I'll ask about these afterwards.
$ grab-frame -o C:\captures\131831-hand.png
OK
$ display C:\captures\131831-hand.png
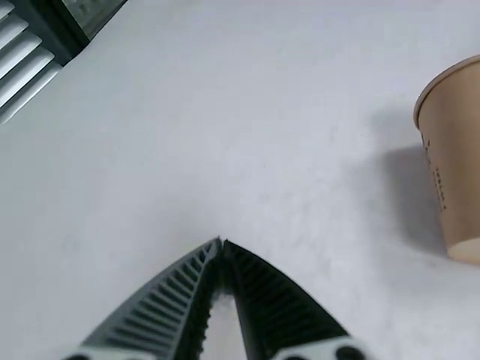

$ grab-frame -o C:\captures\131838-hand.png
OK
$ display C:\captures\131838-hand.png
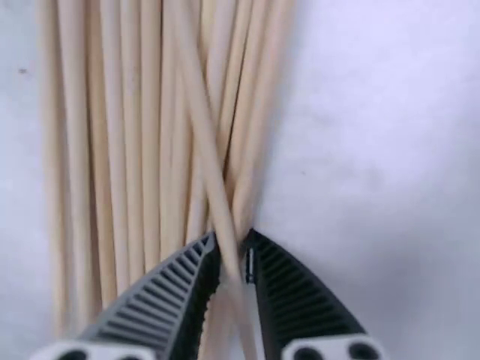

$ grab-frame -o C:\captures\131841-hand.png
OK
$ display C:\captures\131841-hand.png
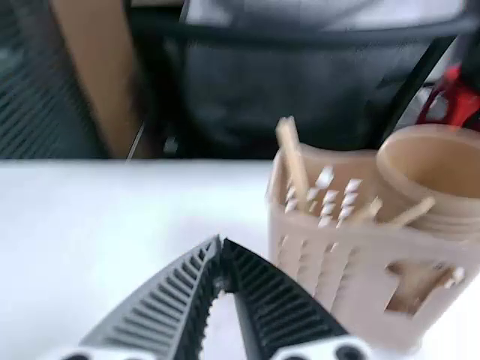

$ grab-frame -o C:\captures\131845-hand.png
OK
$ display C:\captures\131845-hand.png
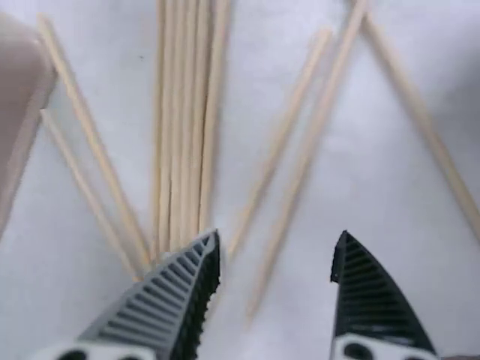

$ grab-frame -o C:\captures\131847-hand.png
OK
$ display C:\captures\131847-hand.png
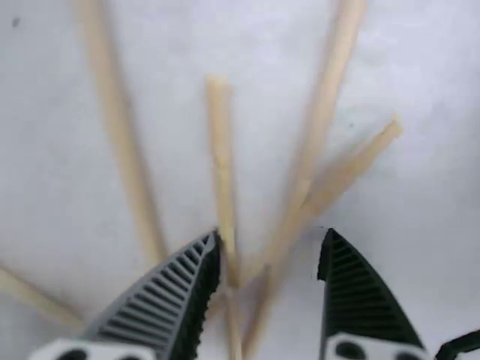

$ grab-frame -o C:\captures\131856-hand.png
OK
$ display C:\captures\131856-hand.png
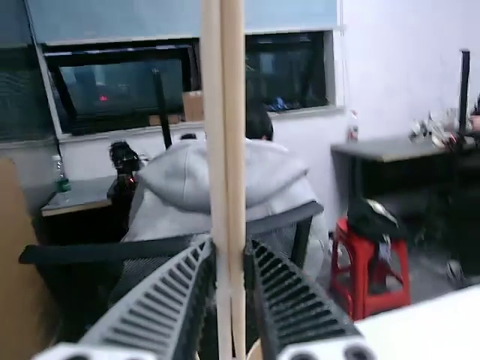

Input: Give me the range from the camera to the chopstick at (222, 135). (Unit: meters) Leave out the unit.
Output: 0.114
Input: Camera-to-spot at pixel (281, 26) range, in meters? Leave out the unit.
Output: 2.033
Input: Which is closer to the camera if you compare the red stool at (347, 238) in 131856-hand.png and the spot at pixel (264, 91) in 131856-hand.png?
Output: red stool at (347, 238) in 131856-hand.png
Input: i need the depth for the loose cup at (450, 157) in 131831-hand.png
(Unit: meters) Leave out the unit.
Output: 0.149
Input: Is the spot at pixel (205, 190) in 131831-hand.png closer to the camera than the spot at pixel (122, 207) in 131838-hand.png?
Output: no
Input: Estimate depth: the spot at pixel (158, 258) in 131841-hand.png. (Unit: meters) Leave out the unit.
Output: 0.352
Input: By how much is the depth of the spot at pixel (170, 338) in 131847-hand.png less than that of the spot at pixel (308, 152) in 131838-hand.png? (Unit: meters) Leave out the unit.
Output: 0.025
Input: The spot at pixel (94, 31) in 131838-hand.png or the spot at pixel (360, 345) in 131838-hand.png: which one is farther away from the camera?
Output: spot at pixel (94, 31) in 131838-hand.png
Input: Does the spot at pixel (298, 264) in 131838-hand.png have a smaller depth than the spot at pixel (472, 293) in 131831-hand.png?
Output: yes
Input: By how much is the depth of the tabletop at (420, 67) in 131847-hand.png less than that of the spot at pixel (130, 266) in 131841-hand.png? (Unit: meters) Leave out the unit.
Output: 0.241
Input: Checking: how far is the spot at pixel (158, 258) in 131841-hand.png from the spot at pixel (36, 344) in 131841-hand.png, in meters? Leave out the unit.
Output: 0.124
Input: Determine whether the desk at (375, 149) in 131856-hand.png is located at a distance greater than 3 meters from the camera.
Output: no
